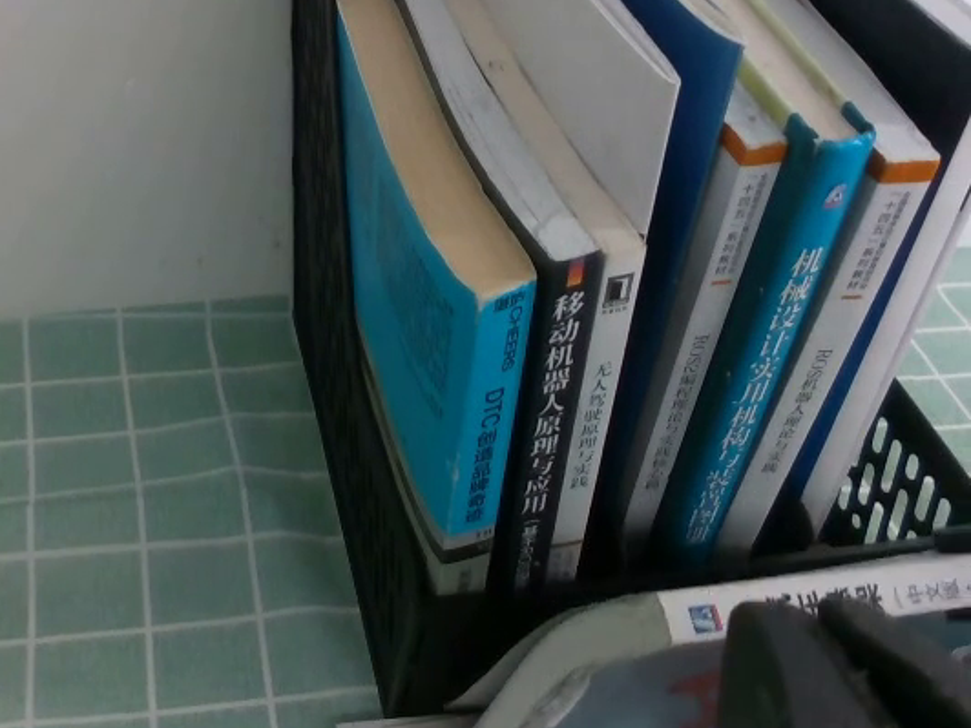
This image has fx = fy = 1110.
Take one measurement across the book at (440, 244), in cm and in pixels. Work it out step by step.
Physical size: about 17.1 cm
Edges: (425, 73), (468, 555)
Size in pixels = sqrt((468 - 425)^2 + (555 - 73)^2) = 484 px
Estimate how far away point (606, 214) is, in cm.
33.5
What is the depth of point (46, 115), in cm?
54.3
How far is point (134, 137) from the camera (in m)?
0.564
